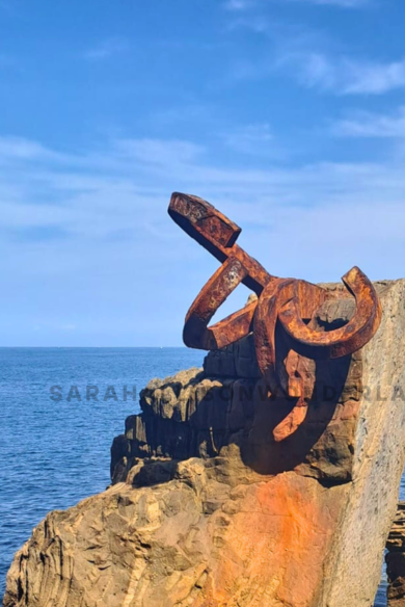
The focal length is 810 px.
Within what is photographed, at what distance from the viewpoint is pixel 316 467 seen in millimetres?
12384

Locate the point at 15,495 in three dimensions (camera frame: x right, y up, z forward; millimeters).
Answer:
(-6950, -7110, 29884)

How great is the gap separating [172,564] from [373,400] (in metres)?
4.13

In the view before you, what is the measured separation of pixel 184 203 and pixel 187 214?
0.61 feet

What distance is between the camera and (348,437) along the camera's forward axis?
1203 centimetres

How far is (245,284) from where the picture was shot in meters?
12.7

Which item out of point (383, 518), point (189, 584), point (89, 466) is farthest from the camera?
point (89, 466)

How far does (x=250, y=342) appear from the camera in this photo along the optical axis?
14.5m

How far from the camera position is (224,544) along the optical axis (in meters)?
11.7

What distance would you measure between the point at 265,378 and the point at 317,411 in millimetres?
1031

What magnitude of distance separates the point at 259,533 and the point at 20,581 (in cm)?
352

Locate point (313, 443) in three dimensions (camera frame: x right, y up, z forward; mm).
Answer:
(1729, -2181, 12445)

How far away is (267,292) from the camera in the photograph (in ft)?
40.0

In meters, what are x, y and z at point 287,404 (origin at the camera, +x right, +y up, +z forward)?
(1.39, -1.66, 13.13)

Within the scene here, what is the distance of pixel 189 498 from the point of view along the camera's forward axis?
40.6 feet

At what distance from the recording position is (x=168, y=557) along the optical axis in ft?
37.4

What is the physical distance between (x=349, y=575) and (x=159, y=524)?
11.4ft

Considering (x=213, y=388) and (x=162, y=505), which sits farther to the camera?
(x=213, y=388)

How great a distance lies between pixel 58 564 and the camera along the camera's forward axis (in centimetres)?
1104

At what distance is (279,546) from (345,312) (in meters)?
3.81

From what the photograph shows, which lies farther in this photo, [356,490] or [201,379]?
[201,379]

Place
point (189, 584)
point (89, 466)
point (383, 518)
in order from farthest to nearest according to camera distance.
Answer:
point (89, 466), point (383, 518), point (189, 584)
